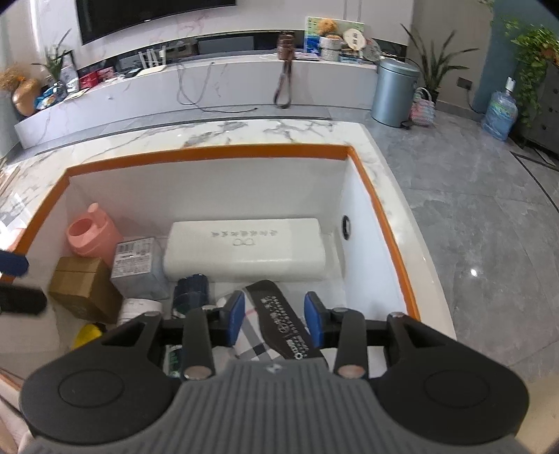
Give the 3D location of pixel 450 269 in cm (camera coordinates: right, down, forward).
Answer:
(59.1, 11.6, 73.4)

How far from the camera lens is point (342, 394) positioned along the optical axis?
0.045 meters

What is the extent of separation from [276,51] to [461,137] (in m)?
1.430

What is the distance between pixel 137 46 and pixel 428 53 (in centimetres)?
211.7

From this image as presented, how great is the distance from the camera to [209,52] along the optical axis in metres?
1.487

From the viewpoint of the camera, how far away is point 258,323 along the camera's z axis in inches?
8.14

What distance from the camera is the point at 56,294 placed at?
177mm

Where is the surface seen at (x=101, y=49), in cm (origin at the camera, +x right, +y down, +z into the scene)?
(-135.4, -144.8, 130.9)

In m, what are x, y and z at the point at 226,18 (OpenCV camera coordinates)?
(-0.323, -1.446, 1.280)

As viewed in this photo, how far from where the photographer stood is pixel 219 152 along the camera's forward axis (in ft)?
0.703

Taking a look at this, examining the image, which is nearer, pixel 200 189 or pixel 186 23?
pixel 200 189

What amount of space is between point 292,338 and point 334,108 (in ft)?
5.460

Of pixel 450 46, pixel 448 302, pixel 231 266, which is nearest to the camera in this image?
pixel 231 266

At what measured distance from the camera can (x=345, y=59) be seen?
138.7 cm

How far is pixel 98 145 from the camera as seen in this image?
486mm

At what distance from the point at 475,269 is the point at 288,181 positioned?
87.1 centimetres

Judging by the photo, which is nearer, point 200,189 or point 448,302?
point 200,189

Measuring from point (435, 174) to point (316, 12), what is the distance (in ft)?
4.245

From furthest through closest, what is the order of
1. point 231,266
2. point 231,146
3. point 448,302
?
point 448,302
point 231,266
point 231,146

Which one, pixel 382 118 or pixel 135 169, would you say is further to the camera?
pixel 382 118

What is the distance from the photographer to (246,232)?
26.0cm

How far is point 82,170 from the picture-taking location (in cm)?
21.3

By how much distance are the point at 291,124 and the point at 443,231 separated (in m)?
0.732
